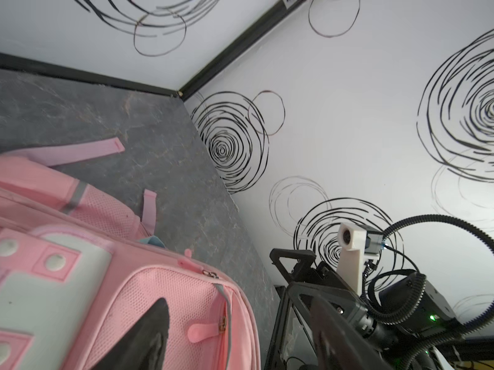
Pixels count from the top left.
Operator: Is the bag at (x=55, y=279) currently to the right of your hand? Reply YES or NO.
Robot: NO.
Operator: If a person carried the pink strap at (x=49, y=156) to the bag at (x=55, y=279), would they be moving it farther from the camera or closer to the camera?
Robot: closer
Operator: Are my jaws positioned on the left of the pink strap at (x=49, y=156)? Reply YES or NO.
Robot: NO.
Operator: With the pink strap at (x=49, y=156) as the reference, is the bag at (x=55, y=279) down or up on screen?
Robot: down
